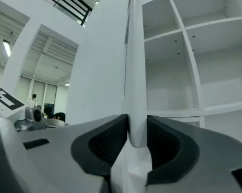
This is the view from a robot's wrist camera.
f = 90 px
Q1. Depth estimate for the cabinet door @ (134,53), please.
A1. 10.8 cm

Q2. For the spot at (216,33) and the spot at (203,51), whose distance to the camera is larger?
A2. the spot at (203,51)

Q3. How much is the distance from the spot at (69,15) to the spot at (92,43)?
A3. 135.6 cm

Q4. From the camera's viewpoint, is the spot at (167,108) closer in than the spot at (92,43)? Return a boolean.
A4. true

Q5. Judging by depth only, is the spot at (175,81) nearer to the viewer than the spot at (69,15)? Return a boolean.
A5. true

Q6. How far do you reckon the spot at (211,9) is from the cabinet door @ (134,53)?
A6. 77.0 cm

